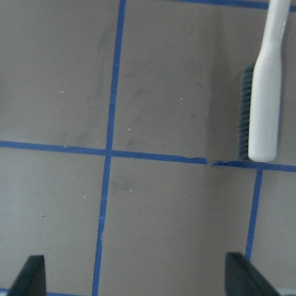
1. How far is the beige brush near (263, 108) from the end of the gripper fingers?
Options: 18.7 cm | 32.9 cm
32.9 cm
